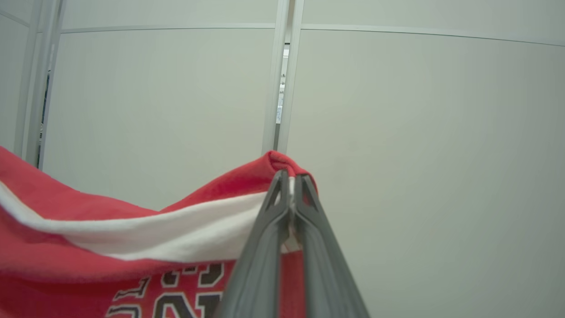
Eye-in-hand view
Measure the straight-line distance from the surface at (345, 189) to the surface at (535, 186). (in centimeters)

Approximately 54.2 cm

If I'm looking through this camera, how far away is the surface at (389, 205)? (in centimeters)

Approximately 68.8 cm

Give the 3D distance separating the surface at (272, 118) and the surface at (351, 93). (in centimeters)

Approximately 27.4 cm

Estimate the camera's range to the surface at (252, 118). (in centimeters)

Approximately 78.3 cm

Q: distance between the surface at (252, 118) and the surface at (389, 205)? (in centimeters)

Approximately 52.8 cm

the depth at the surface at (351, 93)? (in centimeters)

Approximately 72.7 cm

